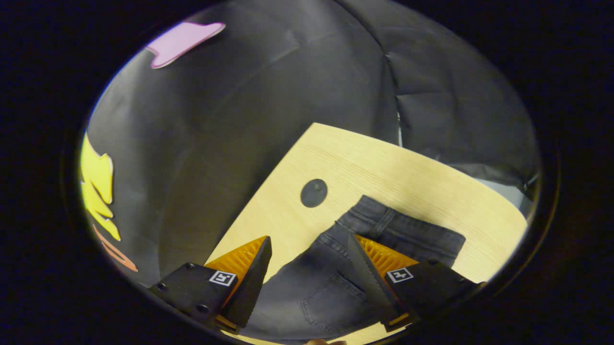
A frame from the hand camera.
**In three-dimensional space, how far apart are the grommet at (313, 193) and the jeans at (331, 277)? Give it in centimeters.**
Approximately 14.6 centimeters

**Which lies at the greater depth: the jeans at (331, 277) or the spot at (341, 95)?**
The spot at (341, 95)

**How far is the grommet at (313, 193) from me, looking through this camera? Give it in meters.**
Approximately 0.245 meters

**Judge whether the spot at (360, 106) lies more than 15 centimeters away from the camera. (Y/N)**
Y

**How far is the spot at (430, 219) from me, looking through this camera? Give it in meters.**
Approximately 0.123 meters

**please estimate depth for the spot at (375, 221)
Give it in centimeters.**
Approximately 16.1 centimeters

